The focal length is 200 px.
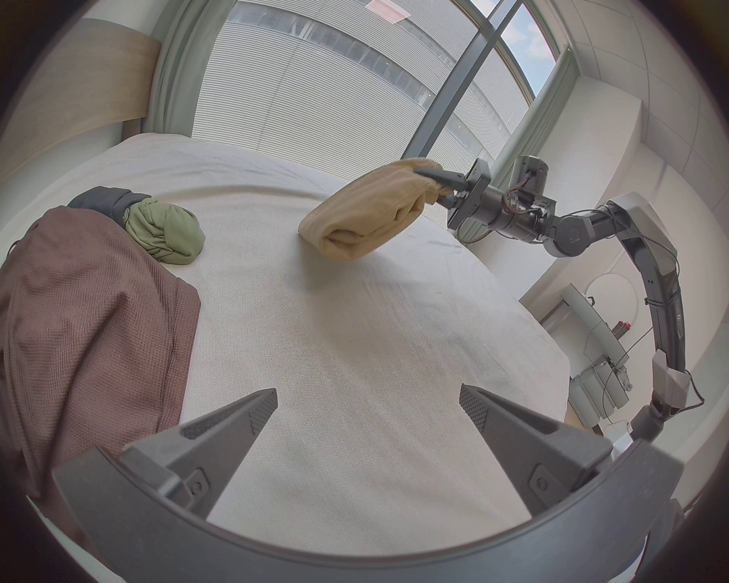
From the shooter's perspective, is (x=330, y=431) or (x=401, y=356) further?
(x=401, y=356)

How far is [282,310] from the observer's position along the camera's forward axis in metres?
0.225

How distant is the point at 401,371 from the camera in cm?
24.1

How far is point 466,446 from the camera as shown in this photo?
188 mm

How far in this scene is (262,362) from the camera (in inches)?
6.73

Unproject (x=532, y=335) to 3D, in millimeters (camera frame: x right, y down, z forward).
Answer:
(645, 166, 604)

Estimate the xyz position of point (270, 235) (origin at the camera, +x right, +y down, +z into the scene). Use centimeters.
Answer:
(-16.6, -10.1, 32.0)

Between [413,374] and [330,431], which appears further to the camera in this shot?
[413,374]

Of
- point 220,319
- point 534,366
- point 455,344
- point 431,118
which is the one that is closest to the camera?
point 220,319

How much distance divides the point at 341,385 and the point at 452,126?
1.690 m

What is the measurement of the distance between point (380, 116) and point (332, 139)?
353 mm

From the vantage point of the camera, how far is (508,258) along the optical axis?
161.4 cm

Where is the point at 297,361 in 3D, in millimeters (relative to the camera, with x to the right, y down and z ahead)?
(-68, 71, 189)

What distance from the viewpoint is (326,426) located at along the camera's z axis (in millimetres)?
154

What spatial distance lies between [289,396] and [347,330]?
0.112m

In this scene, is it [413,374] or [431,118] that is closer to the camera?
[413,374]

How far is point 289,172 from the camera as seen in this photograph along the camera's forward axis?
66.9 cm

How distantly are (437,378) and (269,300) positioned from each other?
0.251m

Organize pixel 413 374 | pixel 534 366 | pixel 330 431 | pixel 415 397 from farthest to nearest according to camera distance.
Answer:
pixel 534 366 → pixel 413 374 → pixel 415 397 → pixel 330 431

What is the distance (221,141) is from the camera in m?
0.733

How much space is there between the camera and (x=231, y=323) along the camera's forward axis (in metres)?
0.182

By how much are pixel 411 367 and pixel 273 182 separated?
595 mm

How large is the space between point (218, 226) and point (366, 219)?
25.3 centimetres
